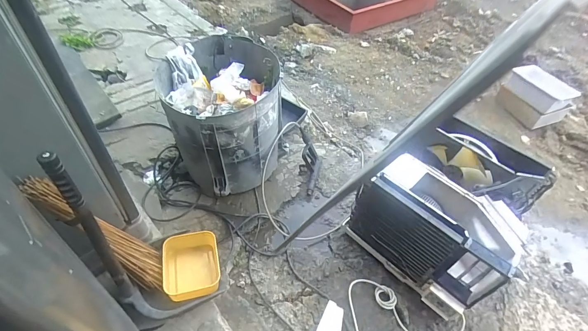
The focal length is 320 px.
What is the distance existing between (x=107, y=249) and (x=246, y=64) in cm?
92.3

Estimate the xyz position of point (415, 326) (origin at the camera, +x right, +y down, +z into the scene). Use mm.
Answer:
(442, 588, 1158)

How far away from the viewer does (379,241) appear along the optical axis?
4.080 ft

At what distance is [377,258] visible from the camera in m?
1.28

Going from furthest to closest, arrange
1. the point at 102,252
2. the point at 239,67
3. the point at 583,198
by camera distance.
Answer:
1. the point at 583,198
2. the point at 239,67
3. the point at 102,252

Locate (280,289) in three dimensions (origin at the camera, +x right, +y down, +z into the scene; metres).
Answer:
(-0.052, 0.465, 1.190)

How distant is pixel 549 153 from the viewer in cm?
211.9

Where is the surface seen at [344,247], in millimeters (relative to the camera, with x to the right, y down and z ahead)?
(213, 343, 1336)

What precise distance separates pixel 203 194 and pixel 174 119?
1.476 ft

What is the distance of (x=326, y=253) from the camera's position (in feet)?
4.32

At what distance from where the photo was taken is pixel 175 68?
4.174 feet

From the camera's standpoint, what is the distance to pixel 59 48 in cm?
185.7

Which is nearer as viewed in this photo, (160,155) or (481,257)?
(481,257)

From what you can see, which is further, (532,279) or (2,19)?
(532,279)

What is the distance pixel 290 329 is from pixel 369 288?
1.090 ft

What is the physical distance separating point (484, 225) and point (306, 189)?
2.403 ft

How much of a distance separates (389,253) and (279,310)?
46.9 cm

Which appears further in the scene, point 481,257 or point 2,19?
point 481,257

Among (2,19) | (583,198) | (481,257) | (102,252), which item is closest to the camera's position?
(2,19)

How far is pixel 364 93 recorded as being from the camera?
97.07 inches

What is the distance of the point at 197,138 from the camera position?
1146 mm

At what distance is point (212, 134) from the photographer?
1113mm

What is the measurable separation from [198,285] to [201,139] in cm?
49.4
